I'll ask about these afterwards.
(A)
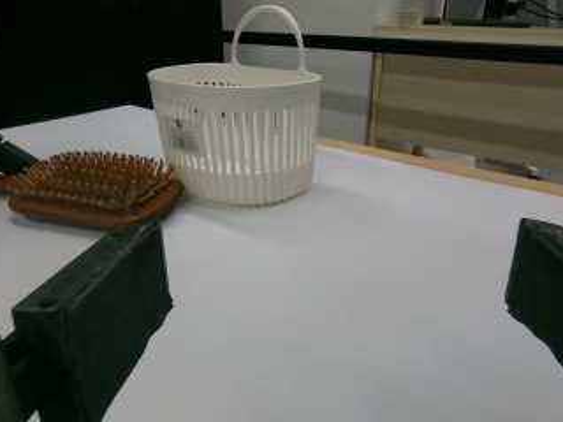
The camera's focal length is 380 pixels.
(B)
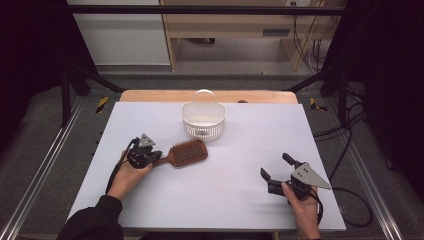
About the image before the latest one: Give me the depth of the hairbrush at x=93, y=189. 29.0 cm
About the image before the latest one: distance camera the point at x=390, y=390 16.5 cm
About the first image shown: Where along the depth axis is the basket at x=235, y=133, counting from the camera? 29.7 cm
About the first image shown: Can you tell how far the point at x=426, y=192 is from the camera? 35.2 cm
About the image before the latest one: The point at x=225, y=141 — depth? 30.0 cm
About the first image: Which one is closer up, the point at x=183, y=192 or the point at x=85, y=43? the point at x=183, y=192
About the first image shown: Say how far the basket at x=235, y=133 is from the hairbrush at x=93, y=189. 11.2 cm
